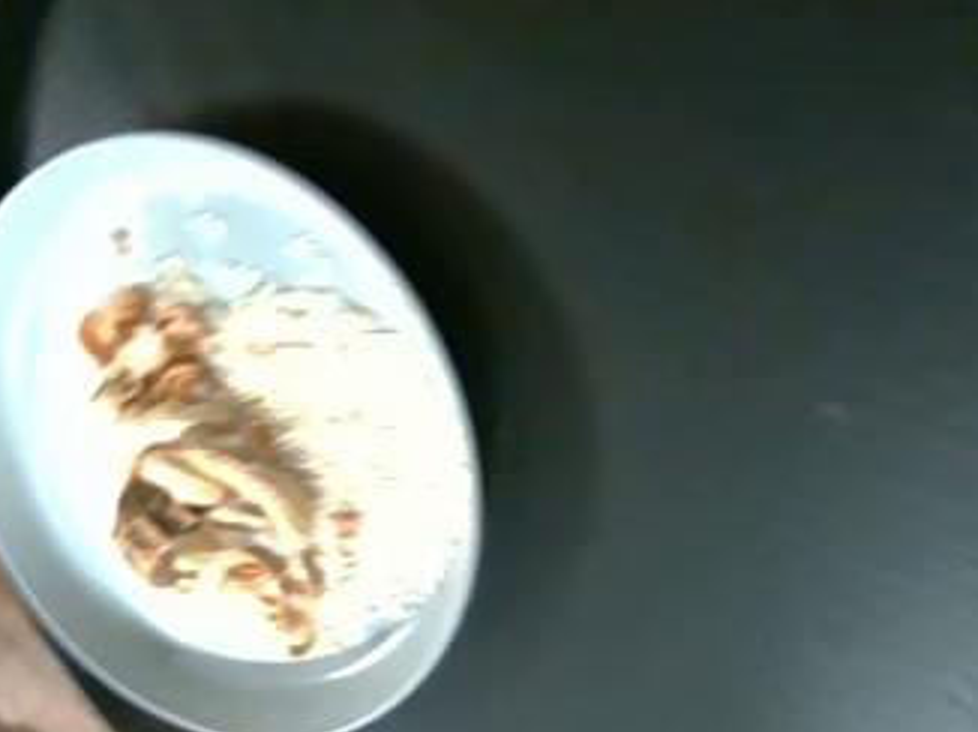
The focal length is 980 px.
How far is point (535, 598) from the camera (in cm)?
27.4
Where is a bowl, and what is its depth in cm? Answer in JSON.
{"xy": [148, 196], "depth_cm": 27.8}
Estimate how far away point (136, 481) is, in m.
0.30
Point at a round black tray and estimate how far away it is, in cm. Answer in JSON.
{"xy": [856, 238], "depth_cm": 20.6}
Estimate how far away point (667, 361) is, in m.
0.23
